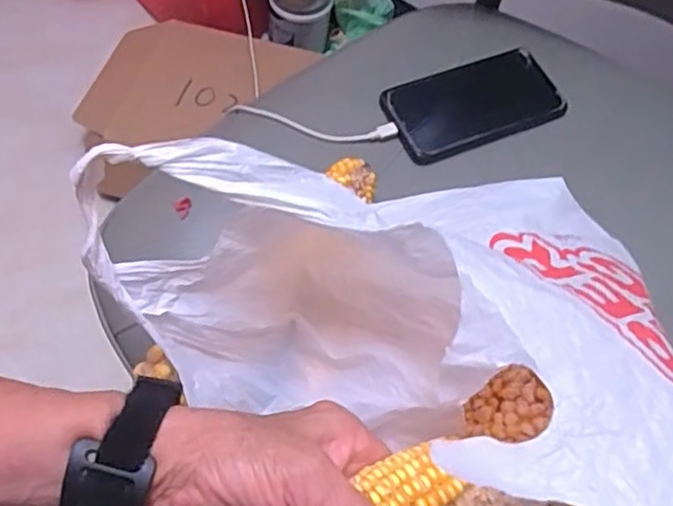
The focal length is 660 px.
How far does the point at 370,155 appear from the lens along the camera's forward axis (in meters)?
0.502

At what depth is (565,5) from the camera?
56.9cm

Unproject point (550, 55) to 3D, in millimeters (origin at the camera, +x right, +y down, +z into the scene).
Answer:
(174, -163, 564)

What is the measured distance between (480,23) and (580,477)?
17.66 inches

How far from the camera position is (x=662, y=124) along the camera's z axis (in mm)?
547

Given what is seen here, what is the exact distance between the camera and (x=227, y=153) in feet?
0.882

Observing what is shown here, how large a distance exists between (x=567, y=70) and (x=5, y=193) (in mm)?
803

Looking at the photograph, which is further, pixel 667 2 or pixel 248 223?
pixel 667 2

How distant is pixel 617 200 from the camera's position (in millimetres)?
507

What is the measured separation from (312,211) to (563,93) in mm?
349

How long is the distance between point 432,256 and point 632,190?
29.0cm

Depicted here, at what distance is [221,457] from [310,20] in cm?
88.6

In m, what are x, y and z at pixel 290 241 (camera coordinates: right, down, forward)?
(-0.027, -0.007, 0.379)

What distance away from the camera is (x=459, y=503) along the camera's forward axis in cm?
29.8

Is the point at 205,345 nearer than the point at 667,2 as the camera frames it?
Yes

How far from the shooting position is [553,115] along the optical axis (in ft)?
1.749

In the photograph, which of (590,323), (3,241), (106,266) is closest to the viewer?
(590,323)

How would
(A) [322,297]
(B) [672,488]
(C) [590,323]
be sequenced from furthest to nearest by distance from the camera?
(A) [322,297] > (C) [590,323] > (B) [672,488]

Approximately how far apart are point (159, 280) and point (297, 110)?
9.25 inches

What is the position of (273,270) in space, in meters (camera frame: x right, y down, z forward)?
(-0.037, 0.010, 0.385)

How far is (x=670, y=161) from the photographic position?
0.527 meters

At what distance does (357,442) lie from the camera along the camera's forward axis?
0.301 metres

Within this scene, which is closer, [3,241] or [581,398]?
[581,398]
